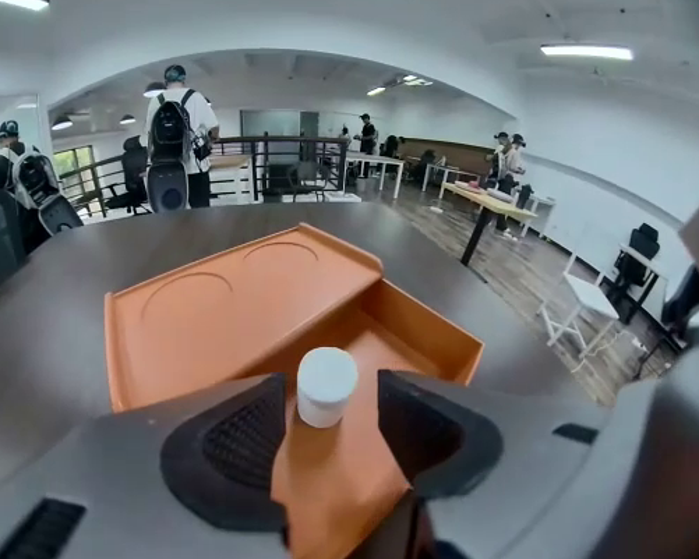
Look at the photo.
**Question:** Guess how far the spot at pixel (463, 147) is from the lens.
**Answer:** 409 centimeters

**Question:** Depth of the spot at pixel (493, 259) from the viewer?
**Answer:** 229 centimeters

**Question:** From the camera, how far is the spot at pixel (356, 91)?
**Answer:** 410 centimeters

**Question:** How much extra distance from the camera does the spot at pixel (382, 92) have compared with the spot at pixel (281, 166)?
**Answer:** 168 centimeters

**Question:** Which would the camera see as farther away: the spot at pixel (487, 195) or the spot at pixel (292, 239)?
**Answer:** the spot at pixel (487, 195)

